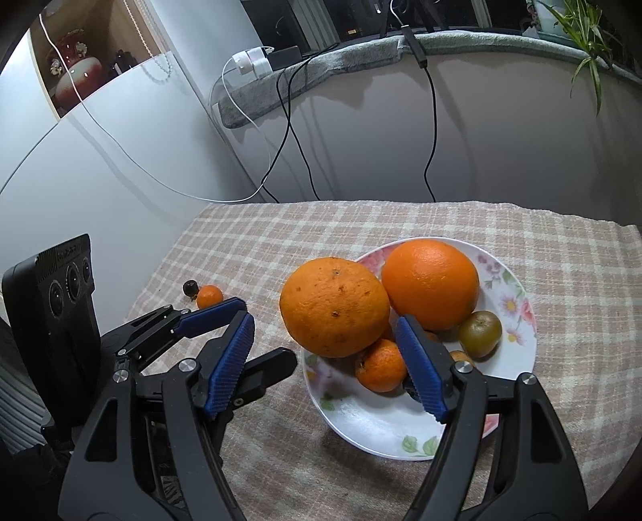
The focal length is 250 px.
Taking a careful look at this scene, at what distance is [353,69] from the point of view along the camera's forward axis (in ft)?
0.985

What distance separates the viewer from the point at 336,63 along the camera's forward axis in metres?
0.297

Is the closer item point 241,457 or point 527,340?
point 527,340

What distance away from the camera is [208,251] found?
0.392 m

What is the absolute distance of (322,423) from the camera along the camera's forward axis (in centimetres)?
16.3

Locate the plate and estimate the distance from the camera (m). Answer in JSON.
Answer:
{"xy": [518, 321], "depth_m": 0.133}

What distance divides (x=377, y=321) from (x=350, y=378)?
0.060 m

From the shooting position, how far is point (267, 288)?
286mm

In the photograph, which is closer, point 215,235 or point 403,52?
point 403,52

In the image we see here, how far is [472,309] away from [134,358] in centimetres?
22.8

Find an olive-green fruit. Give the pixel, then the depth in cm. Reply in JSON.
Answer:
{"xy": [480, 334], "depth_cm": 13.7}

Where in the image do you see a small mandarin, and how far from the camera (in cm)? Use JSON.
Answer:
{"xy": [380, 365], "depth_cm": 14.7}

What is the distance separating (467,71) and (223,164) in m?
0.572

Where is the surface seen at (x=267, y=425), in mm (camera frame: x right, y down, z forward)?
(-49, 151, 173)

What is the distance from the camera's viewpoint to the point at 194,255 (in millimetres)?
404

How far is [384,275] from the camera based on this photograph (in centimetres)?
18.1

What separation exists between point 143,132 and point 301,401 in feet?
1.817

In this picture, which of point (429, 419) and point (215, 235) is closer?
point (429, 419)

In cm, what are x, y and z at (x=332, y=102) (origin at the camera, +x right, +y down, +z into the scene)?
(1.7, -26.4, 37.6)

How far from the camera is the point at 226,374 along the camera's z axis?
7.5 cm
